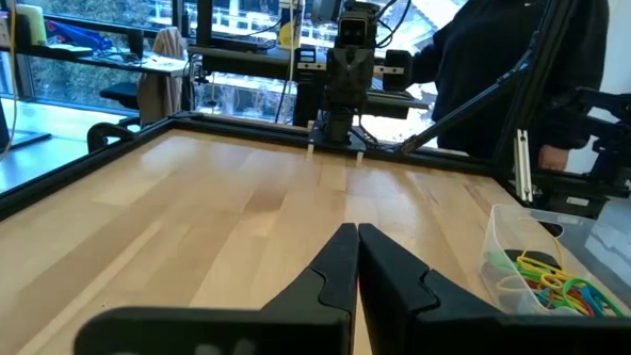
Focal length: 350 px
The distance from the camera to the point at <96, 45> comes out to 1.76 m.
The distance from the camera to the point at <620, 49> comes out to 2.14 m.
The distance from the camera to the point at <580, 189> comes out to 0.74 m.
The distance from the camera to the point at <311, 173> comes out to 0.63 m.
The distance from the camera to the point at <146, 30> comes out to 2.02 m.
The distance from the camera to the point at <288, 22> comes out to 1.06 m.
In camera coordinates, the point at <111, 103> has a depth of 2.73 m.
